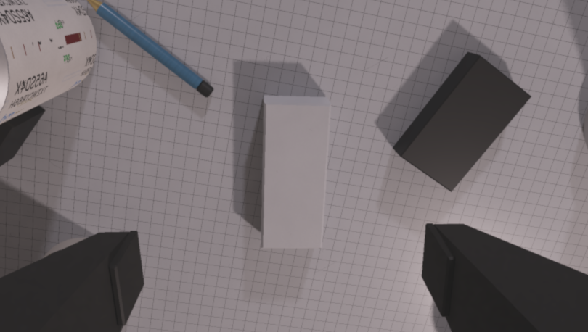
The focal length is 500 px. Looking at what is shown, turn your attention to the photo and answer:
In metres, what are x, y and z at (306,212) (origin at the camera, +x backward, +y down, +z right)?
(-0.327, 0.030, 0.008)

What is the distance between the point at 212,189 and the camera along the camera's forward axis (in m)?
0.34

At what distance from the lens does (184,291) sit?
36.7cm

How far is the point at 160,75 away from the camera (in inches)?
12.43

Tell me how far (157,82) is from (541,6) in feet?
0.81

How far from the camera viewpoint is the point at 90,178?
1.098ft

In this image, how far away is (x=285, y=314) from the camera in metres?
0.38

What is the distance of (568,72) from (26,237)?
1.261ft

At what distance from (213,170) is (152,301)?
113 mm

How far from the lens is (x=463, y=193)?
0.36 metres

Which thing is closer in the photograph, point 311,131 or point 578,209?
point 311,131

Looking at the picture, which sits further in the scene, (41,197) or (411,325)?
(411,325)

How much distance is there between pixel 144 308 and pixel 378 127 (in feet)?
0.71

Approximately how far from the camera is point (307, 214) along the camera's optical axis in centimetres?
32.8

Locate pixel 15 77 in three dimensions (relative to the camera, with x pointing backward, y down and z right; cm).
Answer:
(-20.2, -3.6, -11.3)

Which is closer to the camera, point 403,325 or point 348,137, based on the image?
point 348,137

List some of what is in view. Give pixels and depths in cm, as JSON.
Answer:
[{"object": "block", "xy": [294, 171], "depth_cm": 31.7}, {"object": "pen", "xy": [150, 46], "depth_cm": 30.2}, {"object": "can", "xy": [33, 51], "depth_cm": 21.8}, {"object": "box", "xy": [461, 121], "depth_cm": 31.8}]

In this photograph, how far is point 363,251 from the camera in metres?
0.37
